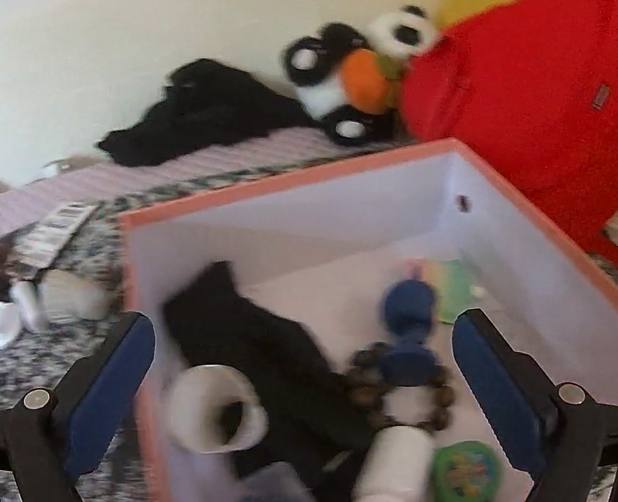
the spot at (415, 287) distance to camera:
34.4 cm
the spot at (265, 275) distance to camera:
41.3 cm
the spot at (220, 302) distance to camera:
35.9 cm
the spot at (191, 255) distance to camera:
35.5 cm
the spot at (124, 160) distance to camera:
62.3 cm
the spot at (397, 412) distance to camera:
30.4 cm
